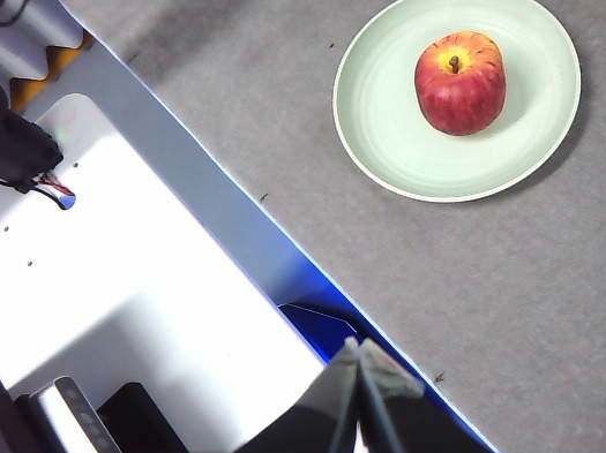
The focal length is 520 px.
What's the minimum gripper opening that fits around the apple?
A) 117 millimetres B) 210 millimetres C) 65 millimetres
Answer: C)
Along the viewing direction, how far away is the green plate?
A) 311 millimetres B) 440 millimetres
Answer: B)
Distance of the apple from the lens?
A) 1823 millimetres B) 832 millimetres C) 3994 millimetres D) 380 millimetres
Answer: D)
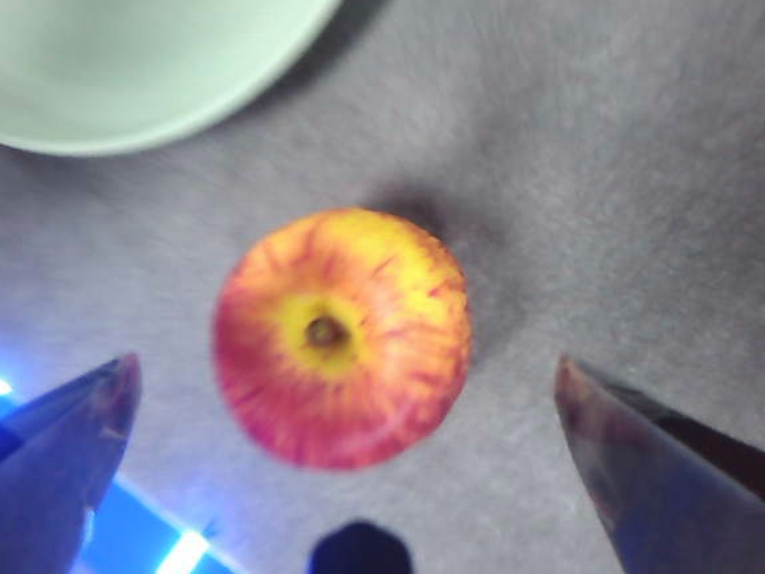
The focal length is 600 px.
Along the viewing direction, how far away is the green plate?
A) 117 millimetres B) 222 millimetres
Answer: B)
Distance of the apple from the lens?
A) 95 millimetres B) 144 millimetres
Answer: B)
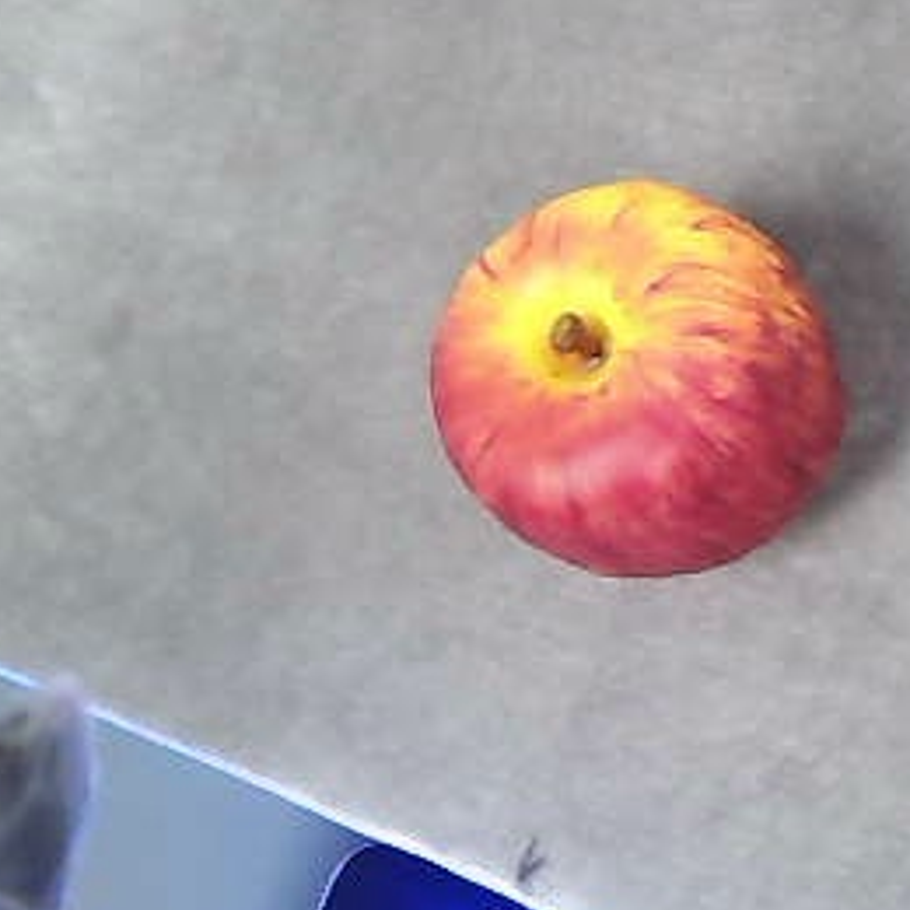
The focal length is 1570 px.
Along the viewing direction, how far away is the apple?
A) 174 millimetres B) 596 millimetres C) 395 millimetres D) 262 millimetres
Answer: D)
